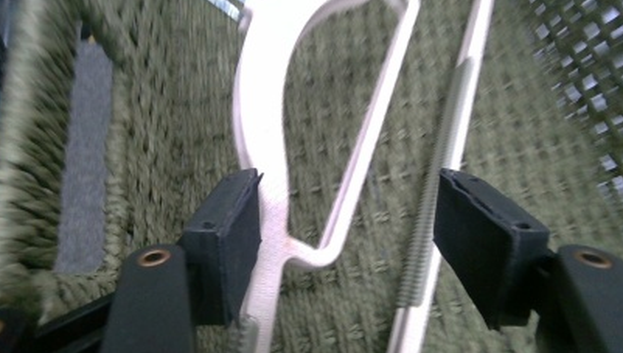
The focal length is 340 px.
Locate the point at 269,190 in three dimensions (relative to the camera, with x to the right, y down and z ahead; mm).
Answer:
(-13, 4, 105)

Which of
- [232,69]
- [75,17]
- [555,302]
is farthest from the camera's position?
[232,69]

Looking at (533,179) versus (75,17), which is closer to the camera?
(75,17)

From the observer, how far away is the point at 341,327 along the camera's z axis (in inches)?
6.67

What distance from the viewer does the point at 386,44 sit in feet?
0.752

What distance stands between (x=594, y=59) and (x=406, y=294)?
7.16 inches

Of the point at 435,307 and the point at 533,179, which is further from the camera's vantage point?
the point at 533,179

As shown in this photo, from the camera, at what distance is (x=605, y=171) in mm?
203

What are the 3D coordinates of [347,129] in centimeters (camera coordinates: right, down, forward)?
(2.2, -2.8, 20.6)

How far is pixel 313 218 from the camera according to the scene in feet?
0.613

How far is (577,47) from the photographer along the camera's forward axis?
21.2 cm

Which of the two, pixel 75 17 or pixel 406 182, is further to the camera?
pixel 406 182

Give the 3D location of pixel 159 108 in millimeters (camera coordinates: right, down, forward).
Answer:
(-78, -35, 173)

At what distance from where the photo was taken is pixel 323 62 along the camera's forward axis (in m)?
0.222

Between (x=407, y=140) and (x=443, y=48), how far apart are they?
0.077 meters

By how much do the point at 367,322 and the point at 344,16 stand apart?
0.197m

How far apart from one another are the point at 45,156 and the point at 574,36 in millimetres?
279

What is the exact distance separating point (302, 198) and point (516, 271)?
0.131m

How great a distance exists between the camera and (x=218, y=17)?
23.2cm

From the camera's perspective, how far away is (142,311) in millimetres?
51

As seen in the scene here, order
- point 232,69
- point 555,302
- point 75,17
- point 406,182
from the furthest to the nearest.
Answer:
1. point 232,69
2. point 406,182
3. point 75,17
4. point 555,302

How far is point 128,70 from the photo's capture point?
13.5 cm

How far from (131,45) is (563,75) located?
26.0cm
